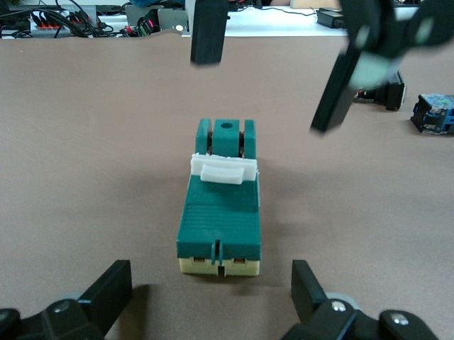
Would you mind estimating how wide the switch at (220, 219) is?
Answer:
~4.3cm
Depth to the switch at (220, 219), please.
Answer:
~14.9cm
